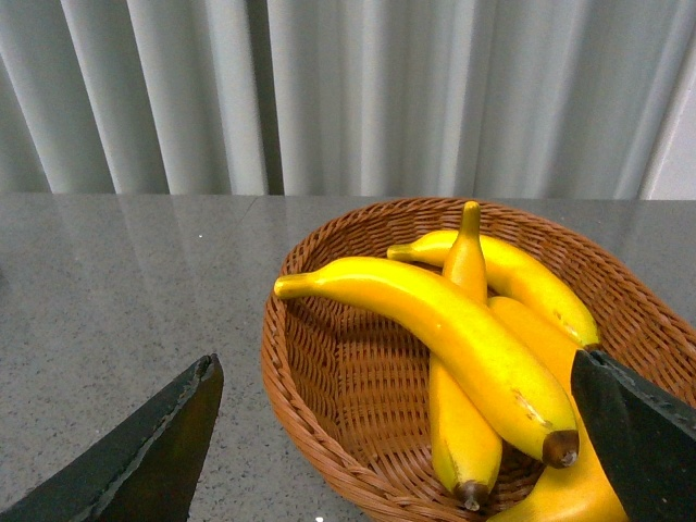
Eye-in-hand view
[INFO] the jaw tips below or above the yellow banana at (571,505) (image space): Above.
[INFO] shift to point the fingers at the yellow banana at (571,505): 87 mm to the right, then 111 mm down.
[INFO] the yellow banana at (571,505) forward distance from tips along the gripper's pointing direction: 32 mm.
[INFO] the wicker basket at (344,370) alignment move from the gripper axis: 12 mm to the left, then 149 mm down.
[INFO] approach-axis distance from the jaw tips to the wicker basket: 154 mm.
